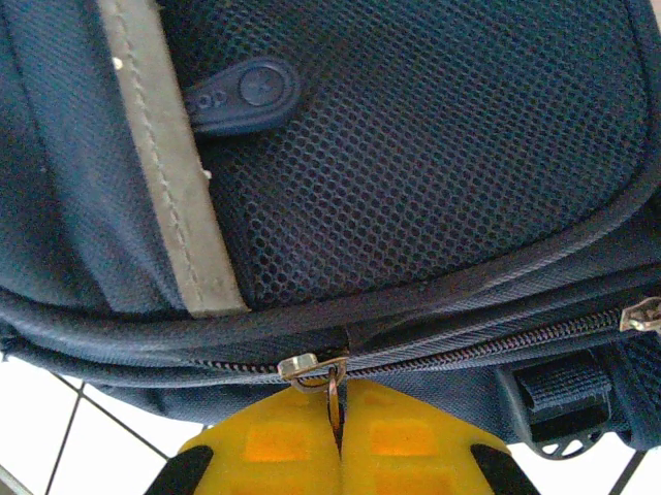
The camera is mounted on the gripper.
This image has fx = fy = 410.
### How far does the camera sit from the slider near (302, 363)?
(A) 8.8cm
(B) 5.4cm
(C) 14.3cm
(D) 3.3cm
(A)

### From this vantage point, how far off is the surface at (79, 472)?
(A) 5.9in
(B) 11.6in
(B)

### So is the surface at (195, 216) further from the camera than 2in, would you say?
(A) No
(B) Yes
(B)

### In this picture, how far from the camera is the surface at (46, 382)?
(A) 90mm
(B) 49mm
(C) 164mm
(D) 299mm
(D)

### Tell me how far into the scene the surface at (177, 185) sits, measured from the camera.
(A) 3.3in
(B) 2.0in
(A)

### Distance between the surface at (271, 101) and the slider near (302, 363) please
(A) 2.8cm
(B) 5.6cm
(B)

